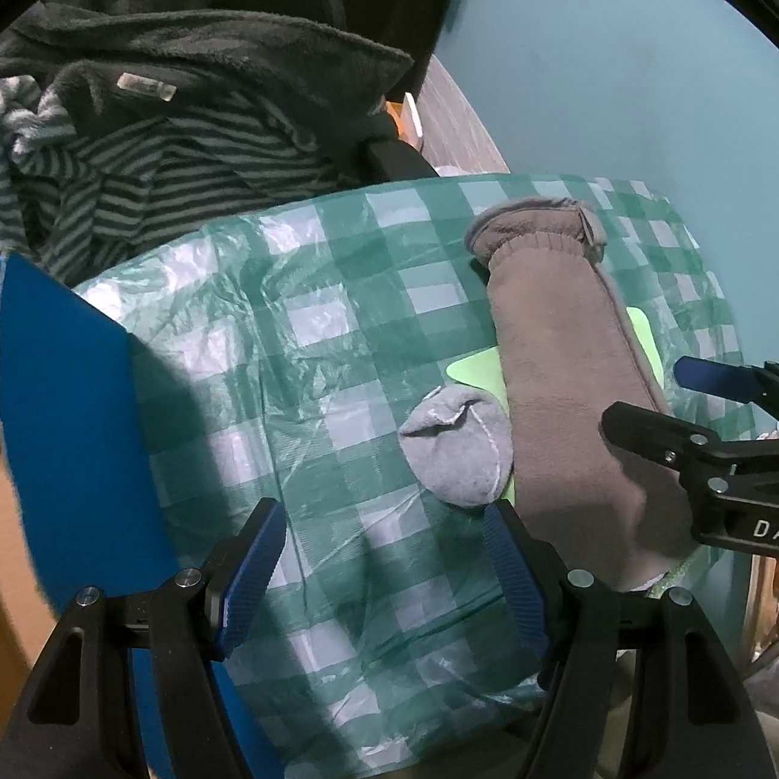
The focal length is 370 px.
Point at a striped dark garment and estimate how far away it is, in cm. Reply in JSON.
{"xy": [144, 164], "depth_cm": 26.4}
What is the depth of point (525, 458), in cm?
15.3
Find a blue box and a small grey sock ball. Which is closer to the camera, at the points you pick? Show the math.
Blue box: at (65, 387), depth ≈ 10.8 cm
Small grey sock ball: at (458, 451), depth ≈ 16.5 cm
Depths: 10.8 < 16.5
Closer: blue box
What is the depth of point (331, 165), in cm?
35.8
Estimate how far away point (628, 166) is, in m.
0.33
